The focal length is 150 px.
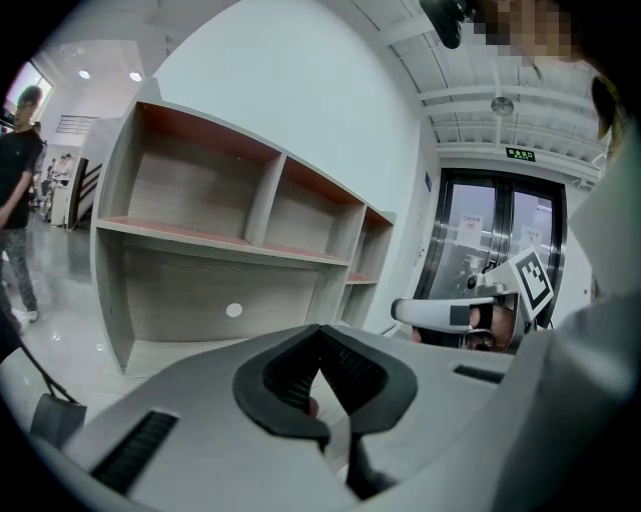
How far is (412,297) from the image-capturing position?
6.053 ft

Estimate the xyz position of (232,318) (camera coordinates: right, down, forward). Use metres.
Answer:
(-0.273, 0.207, 0.422)

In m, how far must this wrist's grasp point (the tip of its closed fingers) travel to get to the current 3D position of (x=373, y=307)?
1.059

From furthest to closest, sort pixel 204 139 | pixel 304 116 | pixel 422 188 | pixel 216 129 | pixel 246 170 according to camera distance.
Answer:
pixel 422 188, pixel 304 116, pixel 246 170, pixel 204 139, pixel 216 129

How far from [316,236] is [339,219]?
10.5cm

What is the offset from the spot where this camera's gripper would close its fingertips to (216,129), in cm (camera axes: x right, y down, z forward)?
(-19.6, -28.4, 8.9)

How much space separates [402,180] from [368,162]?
1.371 ft

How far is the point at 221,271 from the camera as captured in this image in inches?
14.72

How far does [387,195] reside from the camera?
2.591 ft

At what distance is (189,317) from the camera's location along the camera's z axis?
33.5 centimetres

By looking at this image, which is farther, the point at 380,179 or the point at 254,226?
the point at 380,179

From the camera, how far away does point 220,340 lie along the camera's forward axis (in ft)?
1.319

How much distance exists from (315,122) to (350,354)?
24.21 inches

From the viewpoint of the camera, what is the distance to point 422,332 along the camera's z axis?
0.141 m

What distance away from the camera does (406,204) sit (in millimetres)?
986

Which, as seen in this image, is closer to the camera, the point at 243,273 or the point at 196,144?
the point at 196,144

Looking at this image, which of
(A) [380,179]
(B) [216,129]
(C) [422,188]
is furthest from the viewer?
(C) [422,188]

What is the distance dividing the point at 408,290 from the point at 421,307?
1908mm

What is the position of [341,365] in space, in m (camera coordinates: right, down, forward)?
(0.014, 0.069, 0.080)

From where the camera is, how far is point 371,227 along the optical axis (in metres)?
0.729

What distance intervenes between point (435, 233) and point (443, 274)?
22.51 inches

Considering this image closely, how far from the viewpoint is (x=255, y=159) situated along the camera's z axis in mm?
323

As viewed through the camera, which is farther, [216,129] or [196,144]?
[196,144]

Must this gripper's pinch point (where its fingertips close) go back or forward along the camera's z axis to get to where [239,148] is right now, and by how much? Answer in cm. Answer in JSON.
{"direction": "forward", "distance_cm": 16.2}

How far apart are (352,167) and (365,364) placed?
0.669 m

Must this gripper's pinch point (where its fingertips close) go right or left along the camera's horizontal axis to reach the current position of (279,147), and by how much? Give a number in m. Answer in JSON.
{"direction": "left", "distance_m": 0.087}

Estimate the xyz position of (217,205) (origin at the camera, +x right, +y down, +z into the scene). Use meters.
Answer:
(-0.254, -0.122, 0.330)
